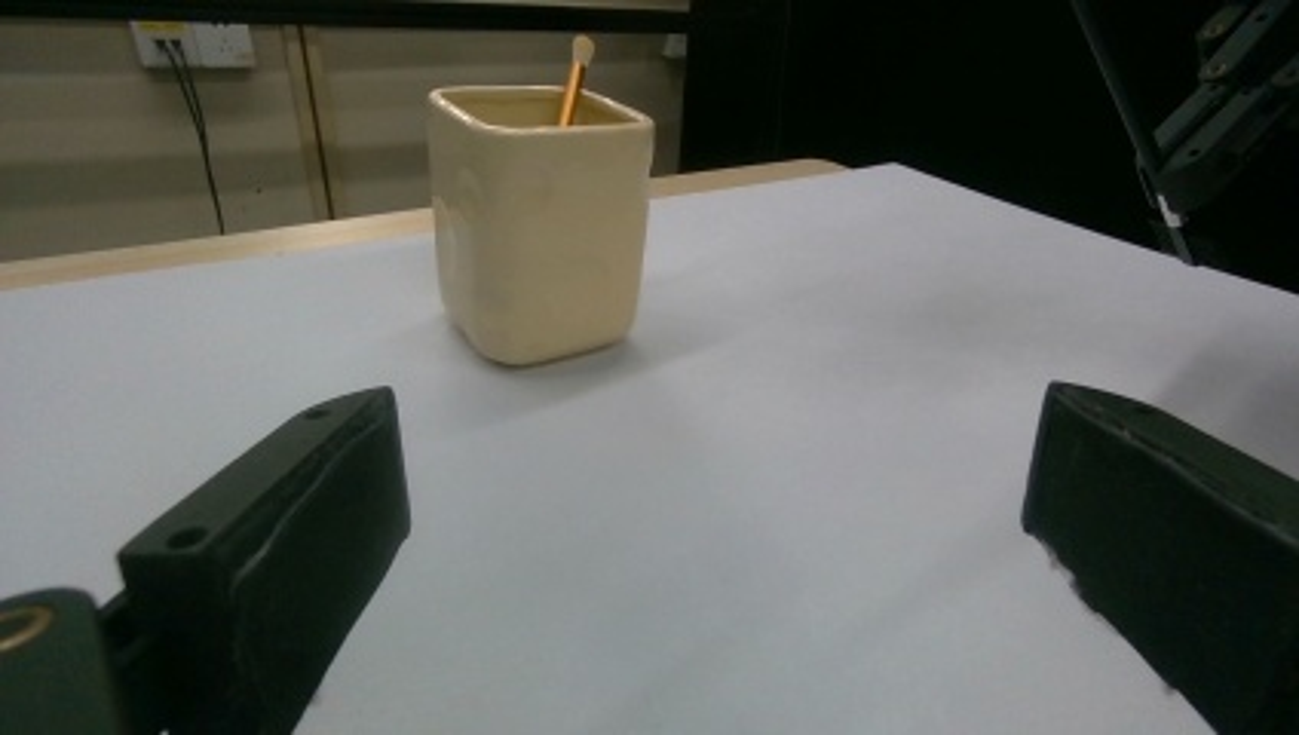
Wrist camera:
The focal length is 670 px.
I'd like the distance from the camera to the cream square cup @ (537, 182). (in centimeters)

26.0

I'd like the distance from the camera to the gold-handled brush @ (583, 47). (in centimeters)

32.2

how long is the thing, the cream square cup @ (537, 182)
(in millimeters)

134

